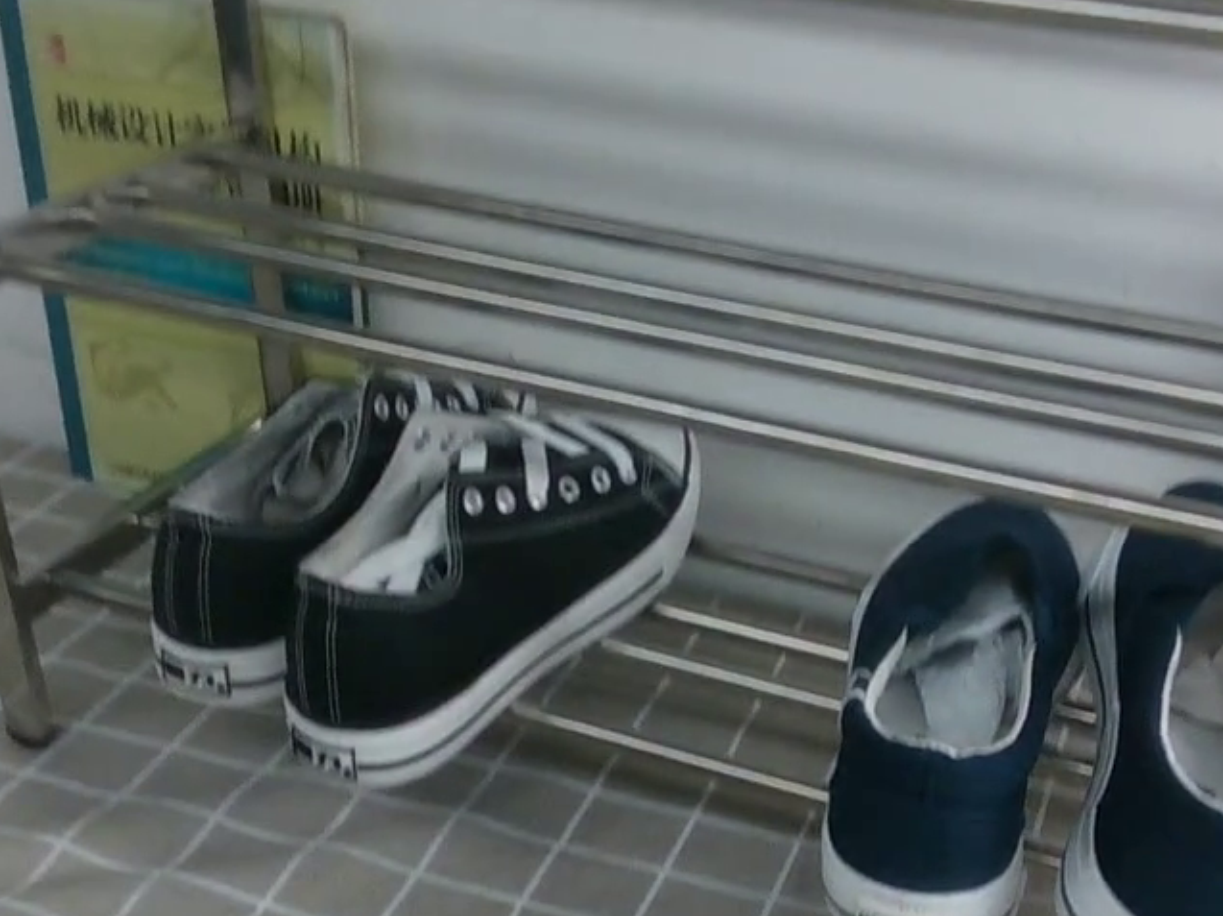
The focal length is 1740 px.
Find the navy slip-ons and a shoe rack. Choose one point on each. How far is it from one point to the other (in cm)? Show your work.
Navy slip-ons: at (928, 794), depth ≈ 55.9 cm
Shoe rack: at (786, 427), depth ≈ 61.4 cm
Offset across the image ≈ 13.1 cm
Depth offset = 61.4 - 55.9 = 5.5 cm
Straight-line distance = √(offset across the image² + depth offset²) = √(13.1² + 5.5²) = 14.2 cm
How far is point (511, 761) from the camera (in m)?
0.793
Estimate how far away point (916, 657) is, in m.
0.621
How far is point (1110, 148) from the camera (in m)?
0.752
